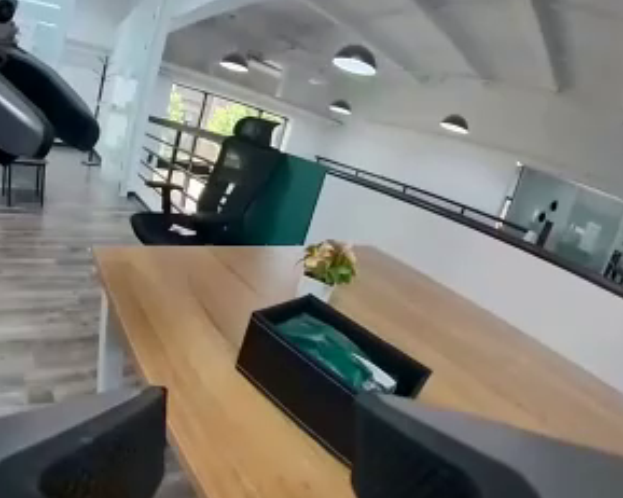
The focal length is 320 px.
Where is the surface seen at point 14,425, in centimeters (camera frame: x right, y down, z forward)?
(-6.4, 4.1, 5.0)

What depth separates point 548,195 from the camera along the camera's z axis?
16.831 feet

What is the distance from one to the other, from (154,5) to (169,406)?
4.36m

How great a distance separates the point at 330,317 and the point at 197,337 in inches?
7.84

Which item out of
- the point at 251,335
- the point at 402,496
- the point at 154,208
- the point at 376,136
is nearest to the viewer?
the point at 402,496

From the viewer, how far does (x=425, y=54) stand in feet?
16.92

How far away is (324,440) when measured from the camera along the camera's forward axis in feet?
1.14

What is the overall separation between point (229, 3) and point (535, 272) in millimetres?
3072

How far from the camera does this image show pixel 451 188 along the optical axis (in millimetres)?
6094

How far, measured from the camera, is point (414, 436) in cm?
6.6

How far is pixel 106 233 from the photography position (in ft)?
7.88

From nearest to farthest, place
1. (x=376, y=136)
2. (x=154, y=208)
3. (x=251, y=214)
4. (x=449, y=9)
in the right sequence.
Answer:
(x=251, y=214), (x=154, y=208), (x=449, y=9), (x=376, y=136)

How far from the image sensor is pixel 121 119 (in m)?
3.50

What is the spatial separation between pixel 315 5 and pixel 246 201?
4396mm

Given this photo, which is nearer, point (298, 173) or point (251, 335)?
point (251, 335)

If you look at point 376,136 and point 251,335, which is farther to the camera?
point 376,136

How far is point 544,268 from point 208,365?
1007 mm

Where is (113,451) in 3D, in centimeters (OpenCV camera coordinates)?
(-4.8, 5.2, 6.5)

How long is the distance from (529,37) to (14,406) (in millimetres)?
6182

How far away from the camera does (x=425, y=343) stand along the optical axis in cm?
68.5

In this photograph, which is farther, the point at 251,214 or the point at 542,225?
the point at 542,225

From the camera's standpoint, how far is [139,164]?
350.8 cm

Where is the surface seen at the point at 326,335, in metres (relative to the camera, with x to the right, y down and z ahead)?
(0.020, 0.106, 0.397)
